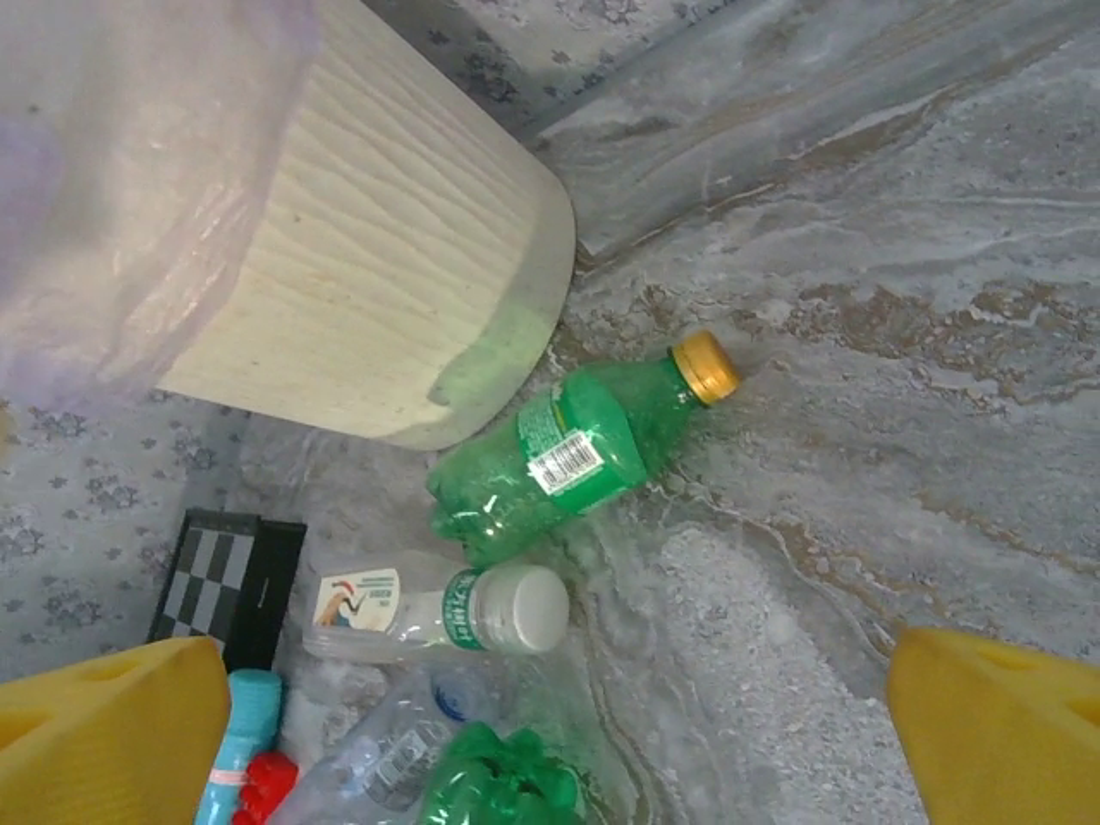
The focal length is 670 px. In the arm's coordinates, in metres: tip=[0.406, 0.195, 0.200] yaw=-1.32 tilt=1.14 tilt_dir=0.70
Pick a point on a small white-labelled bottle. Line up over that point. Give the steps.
Small white-labelled bottle: pixel (409, 605)
Spot straight below the gripper: (963, 725)
Gap right in the image ≈ -0.217 m
Gap up in the image ≈ 0.067 m
Image right, in the arm's axes = (cos(yaw), sin(yaw)) = (cos(-1.32), sin(-1.32)) = (0.248, -0.969)
Image up, in the arm's axes = (-sin(yaw), cos(yaw)) = (0.969, 0.248)
Move = gap right · image right + gap up · image up = -0.217 · (0.248, -0.969) + 0.067 · (0.969, 0.248) = (0.011, 0.227) m
New position = tip + move = (0.406, 0.195) + (0.011, 0.227) = (0.417, 0.422) m
Length of the move = √(0.011² + 0.227²) = 0.227 m
Lined up before the move (within 0.02 m)? 0.227 ≥ 0.02, so no
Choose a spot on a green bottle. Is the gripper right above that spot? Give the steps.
Green bottle: pixel (586, 442)
Spot straight below the gripper: (963, 725)
Gap right in the image ≈ -0.099 m
Gap up in the image ≈ 0.114 m
Image right, in the arm's axes = (cos(yaw), sin(yaw)) = (cos(-1.32), sin(-1.32)) = (0.248, -0.969)
Image up, in the arm's axes = (-sin(yaw), cos(yaw)) = (0.969, 0.248)
Move = gap right · image right + gap up · image up = -0.099 · (0.248, -0.969) + 0.114 · (0.969, 0.248) = (0.086, 0.124) m
New position = tip + move = (0.406, 0.195) + (0.086, 0.124) = (0.492, 0.319) m
Length of the move = √(0.086² + 0.124²) = 0.151 m
Lined up (within 0.02 m)? 0.151 ≥ 0.02, so no
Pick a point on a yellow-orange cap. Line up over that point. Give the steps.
Yellow-orange cap: pixel (705, 365)
Spot straight below the gripper: (963, 725)
Gap right in the image ≈ -0.048 m
Gap up in the image ≈ 0.138 m
Image right, in the arm's axes = (cos(yaw), sin(yaw)) = (cos(-1.32), sin(-1.32)) = (0.248, -0.969)
Image up, in the arm's axes = (-sin(yaw), cos(yaw)) = (0.969, 0.248)
Move = gap right · image right + gap up · image up = -0.048 · (0.248, -0.969) + 0.138 · (0.969, 0.248) = (0.122, 0.081) m
New position = tip + move = (0.406, 0.195) + (0.122, 0.081) = (0.528, 0.276) m
Length of the move = √(0.122² + 0.081²) = 0.146 m
Lined up before the move (within 0.02 m)? 0.146 ≥ 0.02, so no
